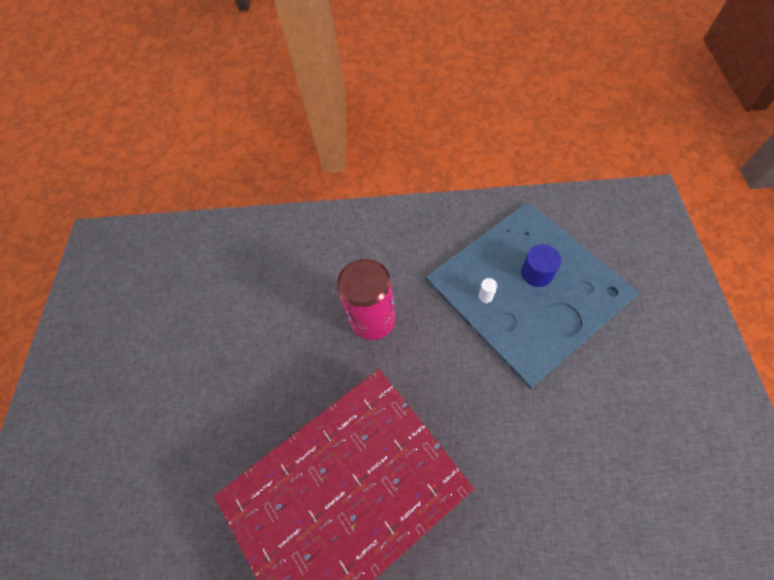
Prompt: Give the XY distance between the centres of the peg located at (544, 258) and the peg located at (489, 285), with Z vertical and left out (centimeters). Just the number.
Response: 9

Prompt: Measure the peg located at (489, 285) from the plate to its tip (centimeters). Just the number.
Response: 4

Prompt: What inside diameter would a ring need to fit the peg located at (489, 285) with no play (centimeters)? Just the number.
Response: 2

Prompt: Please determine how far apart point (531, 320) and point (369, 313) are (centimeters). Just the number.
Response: 24

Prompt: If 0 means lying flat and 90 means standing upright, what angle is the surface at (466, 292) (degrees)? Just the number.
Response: 0

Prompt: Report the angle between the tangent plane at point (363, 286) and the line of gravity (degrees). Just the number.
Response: 90

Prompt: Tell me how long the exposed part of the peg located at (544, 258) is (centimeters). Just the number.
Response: 4

